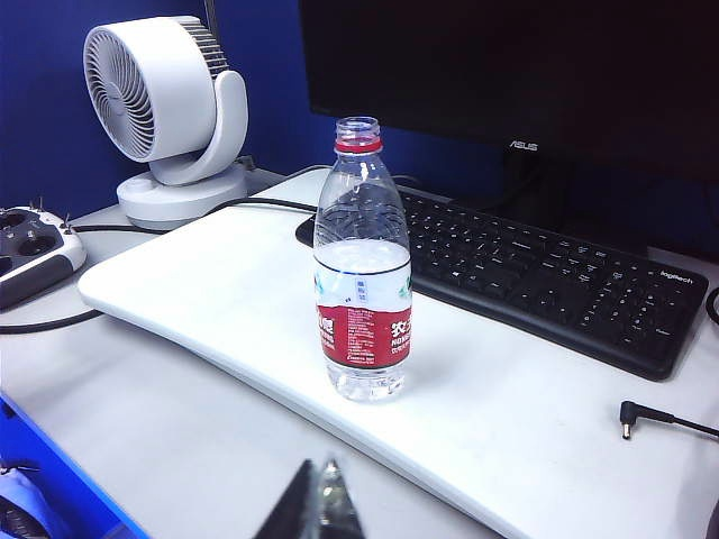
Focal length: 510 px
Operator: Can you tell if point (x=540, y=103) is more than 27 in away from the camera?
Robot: no
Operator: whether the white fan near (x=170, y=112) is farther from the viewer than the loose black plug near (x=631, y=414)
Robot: yes
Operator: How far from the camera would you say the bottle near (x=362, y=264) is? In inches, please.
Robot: 14.1 in
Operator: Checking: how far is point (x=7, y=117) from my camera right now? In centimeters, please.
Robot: 73.9 cm
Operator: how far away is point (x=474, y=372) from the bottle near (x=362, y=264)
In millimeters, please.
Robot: 162 mm
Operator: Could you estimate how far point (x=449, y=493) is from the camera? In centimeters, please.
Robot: 35.4 cm
